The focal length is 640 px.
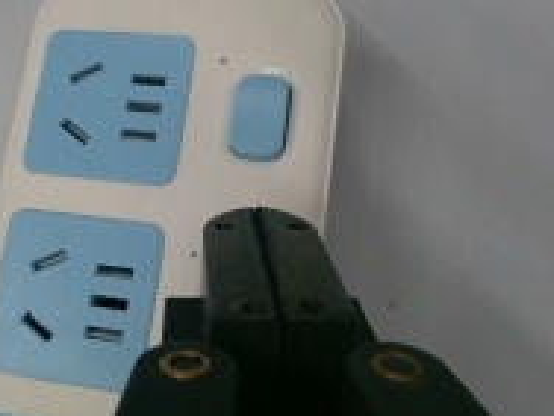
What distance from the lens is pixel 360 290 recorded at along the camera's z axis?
0.508 ft

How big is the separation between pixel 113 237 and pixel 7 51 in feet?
0.256

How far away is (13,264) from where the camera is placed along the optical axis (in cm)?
12.8

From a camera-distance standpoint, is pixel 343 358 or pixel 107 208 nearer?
pixel 343 358

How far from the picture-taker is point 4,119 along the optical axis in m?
0.167

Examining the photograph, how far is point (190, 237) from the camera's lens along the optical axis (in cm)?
12.8

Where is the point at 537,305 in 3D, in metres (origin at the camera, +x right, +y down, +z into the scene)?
(0.058, 0.022, 0.153)

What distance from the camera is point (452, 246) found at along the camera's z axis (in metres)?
0.156

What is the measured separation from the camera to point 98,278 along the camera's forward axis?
0.127 m

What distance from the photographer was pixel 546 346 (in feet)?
0.495

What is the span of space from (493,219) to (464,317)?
0.024 metres

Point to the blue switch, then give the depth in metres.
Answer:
[260,116], 0.133 metres

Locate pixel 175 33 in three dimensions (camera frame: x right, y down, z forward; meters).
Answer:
(-0.023, -0.038, 0.139)

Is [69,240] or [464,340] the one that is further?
[464,340]

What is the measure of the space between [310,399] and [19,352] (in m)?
0.073

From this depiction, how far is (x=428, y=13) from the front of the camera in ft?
0.554

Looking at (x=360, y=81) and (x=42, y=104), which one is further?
(x=360, y=81)

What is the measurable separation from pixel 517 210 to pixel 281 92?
64 millimetres
